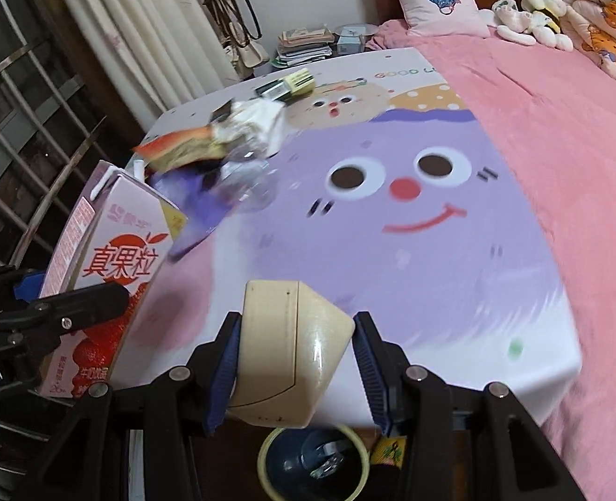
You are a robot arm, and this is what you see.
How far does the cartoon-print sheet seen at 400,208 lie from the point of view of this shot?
288mm.

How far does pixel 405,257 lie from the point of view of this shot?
257mm.

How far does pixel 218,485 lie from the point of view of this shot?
709mm.

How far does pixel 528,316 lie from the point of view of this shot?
188mm.

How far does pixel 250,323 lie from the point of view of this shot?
116mm.

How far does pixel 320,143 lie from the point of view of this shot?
389mm.

